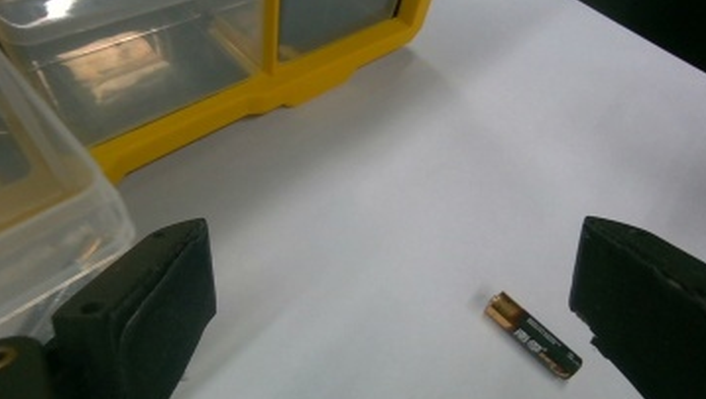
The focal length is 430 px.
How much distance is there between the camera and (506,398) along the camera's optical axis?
19.9 cm

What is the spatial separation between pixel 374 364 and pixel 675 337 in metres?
0.146

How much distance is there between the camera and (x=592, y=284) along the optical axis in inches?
3.39

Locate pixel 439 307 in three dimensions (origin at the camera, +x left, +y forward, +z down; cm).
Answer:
(-4.5, 22.0, 5.6)

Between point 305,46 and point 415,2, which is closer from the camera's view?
point 305,46

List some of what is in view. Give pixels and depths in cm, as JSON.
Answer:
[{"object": "loose battery", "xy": [531, 335], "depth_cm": 20.8}]

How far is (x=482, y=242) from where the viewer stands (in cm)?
24.9

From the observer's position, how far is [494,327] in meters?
0.220

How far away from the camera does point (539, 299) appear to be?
0.234 meters

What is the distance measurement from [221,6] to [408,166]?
13.8 centimetres

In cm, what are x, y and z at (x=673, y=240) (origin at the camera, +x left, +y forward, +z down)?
(-21.1, 27.9, 2.7)

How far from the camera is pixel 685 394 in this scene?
6.6 cm

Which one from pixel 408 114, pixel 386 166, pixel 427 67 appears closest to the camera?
pixel 386 166

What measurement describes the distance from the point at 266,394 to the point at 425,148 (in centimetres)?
17.9

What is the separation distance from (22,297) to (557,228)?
0.871 feet

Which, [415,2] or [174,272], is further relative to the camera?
[415,2]

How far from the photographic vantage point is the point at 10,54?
0.146m

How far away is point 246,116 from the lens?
268mm
